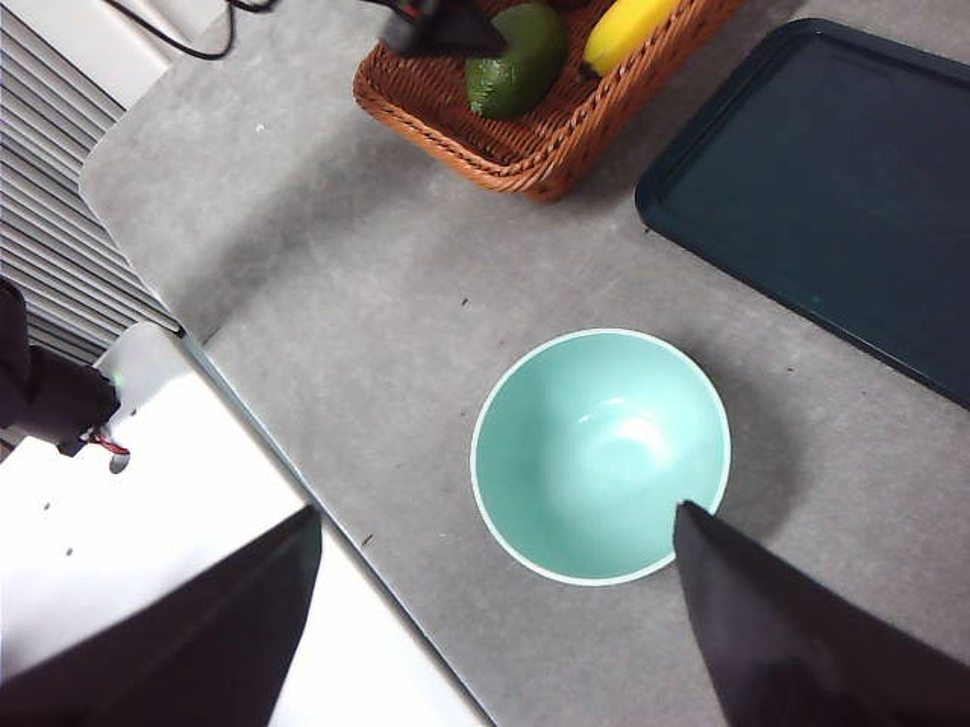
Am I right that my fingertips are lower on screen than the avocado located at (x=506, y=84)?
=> Yes.
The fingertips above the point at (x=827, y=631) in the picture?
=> Yes.
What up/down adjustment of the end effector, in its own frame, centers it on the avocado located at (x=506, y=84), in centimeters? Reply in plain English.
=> The up/down offset of the avocado located at (x=506, y=84) from the tool axis, in the gripper's own frame, is 7.9 cm up.
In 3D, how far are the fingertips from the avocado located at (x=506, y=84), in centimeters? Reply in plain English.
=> The straight-line distance between the gripper tips and the avocado located at (x=506, y=84) is 37.4 cm.
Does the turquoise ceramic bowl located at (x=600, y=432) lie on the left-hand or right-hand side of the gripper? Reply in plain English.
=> To bring the tool in line with the turquoise ceramic bowl located at (x=600, y=432), nudge it right.
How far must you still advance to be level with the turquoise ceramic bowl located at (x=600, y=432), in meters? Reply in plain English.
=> Along the gripper's pointing direction, the turquoise ceramic bowl located at (x=600, y=432) lies ahead of the fingertips by 0.220 m.
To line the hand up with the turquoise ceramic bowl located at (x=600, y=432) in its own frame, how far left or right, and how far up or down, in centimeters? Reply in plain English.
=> The alignment correction needed for the turquoise ceramic bowl located at (x=600, y=432) in the gripper frame is 5.5 cm right and 9.4 cm down.
